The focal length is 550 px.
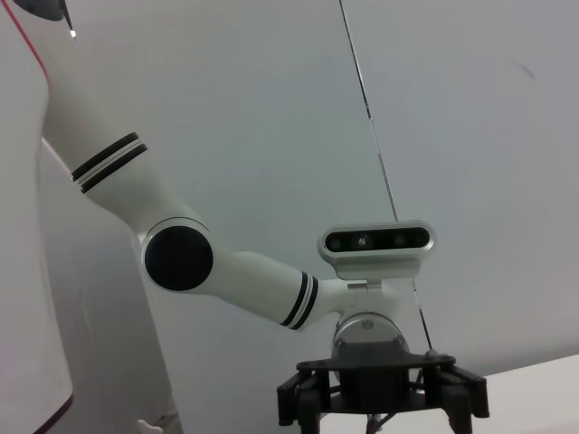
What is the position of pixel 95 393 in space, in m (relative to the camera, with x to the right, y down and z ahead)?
(-0.978, 0.859, 2.707)

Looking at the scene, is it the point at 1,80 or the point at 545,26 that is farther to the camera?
the point at 545,26

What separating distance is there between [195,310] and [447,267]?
37.8cm

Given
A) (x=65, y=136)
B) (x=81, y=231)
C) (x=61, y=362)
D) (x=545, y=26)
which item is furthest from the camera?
(x=81, y=231)

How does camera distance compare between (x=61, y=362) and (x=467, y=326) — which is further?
(x=467, y=326)

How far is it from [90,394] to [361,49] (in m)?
2.447

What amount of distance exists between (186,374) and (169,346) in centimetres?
5.0

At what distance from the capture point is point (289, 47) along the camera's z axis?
800mm

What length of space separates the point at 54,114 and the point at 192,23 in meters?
0.405

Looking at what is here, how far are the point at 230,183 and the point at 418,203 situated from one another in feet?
0.915

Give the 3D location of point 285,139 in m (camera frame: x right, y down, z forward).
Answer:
(-0.015, -0.117, 0.808)

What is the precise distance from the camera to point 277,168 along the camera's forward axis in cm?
81.2

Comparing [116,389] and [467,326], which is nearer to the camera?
[467,326]

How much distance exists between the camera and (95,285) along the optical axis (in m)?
2.662

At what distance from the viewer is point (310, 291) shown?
521mm

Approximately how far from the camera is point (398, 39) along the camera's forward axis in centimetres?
78.6

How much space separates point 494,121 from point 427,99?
0.099 m

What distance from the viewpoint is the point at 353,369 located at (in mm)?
390

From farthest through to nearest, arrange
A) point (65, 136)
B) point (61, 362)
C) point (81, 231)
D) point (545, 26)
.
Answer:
point (81, 231) → point (545, 26) → point (65, 136) → point (61, 362)

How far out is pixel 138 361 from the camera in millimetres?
2750

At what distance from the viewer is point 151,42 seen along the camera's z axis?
816 mm

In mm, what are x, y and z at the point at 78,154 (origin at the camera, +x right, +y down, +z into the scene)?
(-188, -56, 477)

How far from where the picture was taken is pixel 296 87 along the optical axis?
0.803 m
